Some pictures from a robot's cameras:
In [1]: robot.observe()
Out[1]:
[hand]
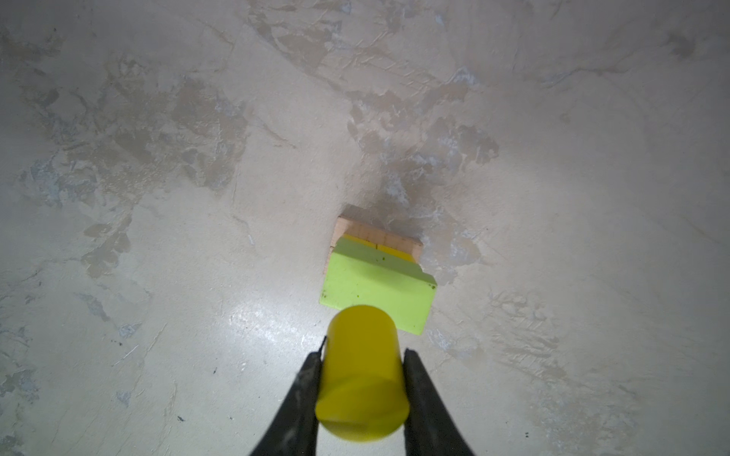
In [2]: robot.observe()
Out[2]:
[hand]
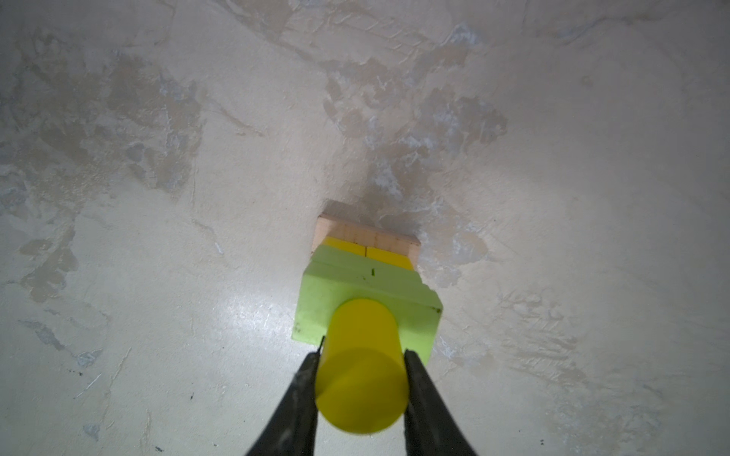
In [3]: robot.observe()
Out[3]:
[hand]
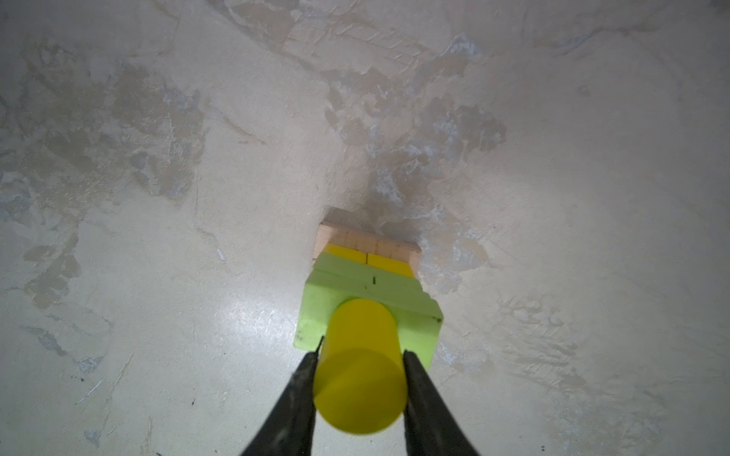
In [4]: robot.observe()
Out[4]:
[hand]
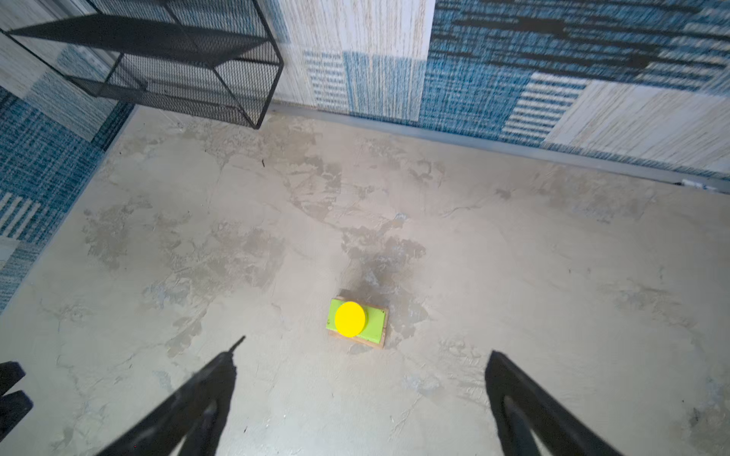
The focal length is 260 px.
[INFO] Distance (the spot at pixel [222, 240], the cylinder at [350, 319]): 27.8 centimeters
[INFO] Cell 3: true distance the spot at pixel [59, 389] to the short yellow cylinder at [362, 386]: 32.5 centimeters
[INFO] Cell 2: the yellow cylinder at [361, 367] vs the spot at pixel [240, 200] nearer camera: The yellow cylinder at [361, 367]
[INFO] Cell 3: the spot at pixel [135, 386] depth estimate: 22.7 centimeters
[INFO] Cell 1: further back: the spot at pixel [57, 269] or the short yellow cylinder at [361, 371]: The spot at pixel [57, 269]
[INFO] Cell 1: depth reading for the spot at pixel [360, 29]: 21.2 centimeters
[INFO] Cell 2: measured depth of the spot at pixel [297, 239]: 19.8 centimeters
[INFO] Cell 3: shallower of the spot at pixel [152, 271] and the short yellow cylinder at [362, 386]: The short yellow cylinder at [362, 386]
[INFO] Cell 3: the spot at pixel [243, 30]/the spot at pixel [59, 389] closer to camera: The spot at pixel [243, 30]
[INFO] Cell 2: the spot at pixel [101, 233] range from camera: 20.5 centimeters
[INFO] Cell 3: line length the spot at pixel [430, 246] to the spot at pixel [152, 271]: 22.3 centimeters
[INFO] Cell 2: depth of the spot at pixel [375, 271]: 12.8 centimeters
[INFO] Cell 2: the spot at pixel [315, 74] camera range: 17.8 centimeters
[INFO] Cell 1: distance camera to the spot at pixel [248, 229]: 23.8 centimeters
